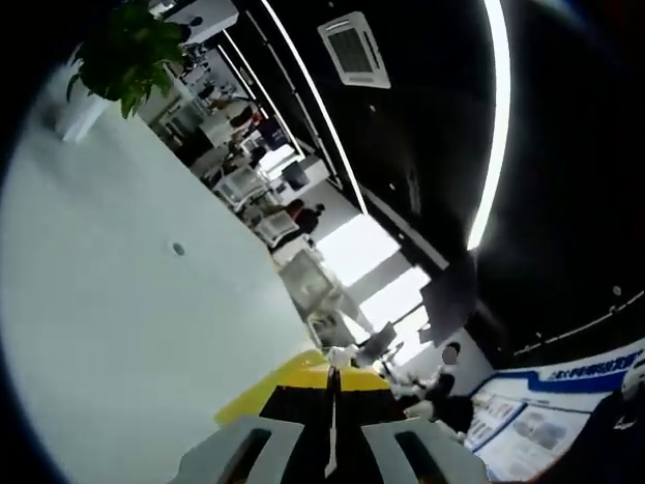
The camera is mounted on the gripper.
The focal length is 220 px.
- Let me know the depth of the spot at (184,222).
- The depth is 0.57 m.
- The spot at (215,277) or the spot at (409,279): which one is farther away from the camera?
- The spot at (409,279) is farther.
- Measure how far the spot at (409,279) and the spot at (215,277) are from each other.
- My estimate is 4.87 m.
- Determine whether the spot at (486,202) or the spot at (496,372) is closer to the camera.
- That would be the spot at (486,202).
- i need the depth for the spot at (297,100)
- The depth is 4.53 m.
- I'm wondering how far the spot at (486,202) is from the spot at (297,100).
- I'd say 4.76 m.
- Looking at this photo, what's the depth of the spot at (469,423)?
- Roughly 0.50 m.
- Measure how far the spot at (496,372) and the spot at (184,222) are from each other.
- That's roughly 5.06 m.
